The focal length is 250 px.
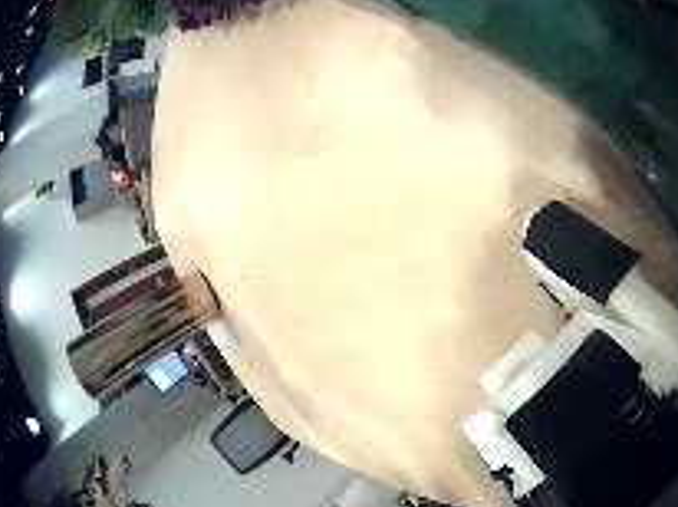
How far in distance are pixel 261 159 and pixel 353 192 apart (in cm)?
8.6

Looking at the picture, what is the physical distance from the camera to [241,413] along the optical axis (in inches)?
65.29

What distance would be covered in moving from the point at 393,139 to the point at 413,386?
152 mm

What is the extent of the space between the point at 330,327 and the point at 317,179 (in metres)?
0.111

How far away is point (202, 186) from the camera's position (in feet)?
0.902

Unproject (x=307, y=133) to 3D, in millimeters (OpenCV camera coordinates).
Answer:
(-19, -66, 134)

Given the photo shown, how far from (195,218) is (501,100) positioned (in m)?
0.370

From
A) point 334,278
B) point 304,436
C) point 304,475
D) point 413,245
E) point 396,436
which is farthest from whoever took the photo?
point 304,475

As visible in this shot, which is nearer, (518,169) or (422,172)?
(518,169)

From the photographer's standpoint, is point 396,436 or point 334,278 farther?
point 396,436

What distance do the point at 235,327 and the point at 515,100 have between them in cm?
45.3

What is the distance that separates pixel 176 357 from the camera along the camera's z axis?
1.788m

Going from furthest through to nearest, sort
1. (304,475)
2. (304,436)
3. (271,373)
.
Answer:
1. (304,475)
2. (304,436)
3. (271,373)

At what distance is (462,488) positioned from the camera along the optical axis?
0.165 metres

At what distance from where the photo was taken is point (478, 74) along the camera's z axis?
6.8 cm

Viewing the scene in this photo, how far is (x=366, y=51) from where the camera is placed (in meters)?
0.093

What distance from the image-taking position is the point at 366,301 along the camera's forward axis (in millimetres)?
150

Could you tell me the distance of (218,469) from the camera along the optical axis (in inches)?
62.53

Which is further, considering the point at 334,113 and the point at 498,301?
the point at 334,113

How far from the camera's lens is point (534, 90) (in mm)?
57

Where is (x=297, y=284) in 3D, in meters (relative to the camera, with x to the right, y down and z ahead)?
(-0.033, 0.024, 0.200)

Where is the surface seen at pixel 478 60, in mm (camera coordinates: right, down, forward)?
(44, -69, 66)

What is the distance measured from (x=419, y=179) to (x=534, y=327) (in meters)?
0.081
